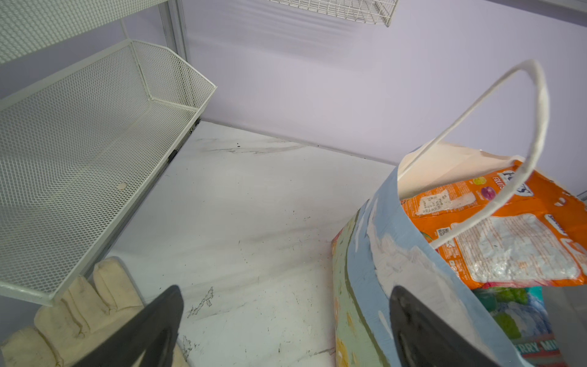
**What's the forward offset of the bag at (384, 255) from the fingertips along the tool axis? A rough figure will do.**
Still 6 cm.

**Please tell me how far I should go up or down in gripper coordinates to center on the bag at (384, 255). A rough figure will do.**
Move the gripper 4 cm down.

